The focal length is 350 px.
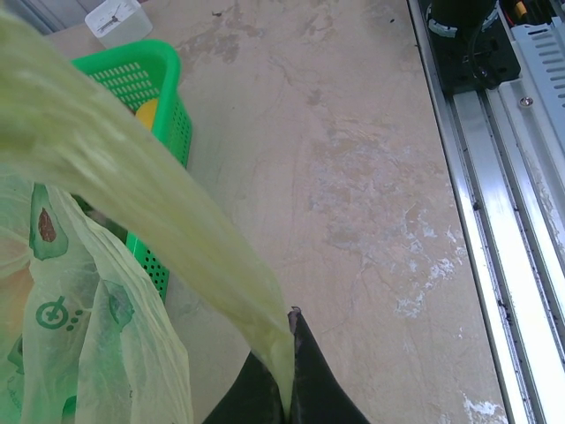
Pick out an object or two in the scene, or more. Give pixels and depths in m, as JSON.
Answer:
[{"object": "basket", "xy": [133, 79], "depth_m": 0.418}]

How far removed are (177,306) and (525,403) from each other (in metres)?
0.292

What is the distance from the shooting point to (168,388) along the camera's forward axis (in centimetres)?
17.1

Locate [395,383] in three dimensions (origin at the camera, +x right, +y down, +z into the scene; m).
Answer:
(0.088, 0.132, 0.259)

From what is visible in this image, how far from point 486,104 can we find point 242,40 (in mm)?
329

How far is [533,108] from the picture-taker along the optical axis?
316mm

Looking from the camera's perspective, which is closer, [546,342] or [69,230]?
[69,230]

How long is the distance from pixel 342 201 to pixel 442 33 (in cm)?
21.9

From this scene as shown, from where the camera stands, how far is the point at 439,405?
245 millimetres

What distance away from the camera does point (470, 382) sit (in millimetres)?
245

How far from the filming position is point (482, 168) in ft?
1.011

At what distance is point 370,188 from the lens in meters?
0.333

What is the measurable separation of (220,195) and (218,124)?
103mm

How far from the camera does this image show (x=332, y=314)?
0.967 feet

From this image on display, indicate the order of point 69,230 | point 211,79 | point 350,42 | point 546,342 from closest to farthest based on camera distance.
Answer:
point 69,230
point 546,342
point 350,42
point 211,79

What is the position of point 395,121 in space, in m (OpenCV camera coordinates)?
(0.121, -0.091, 0.355)

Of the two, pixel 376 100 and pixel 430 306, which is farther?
pixel 376 100

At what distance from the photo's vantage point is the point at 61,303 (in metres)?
0.208
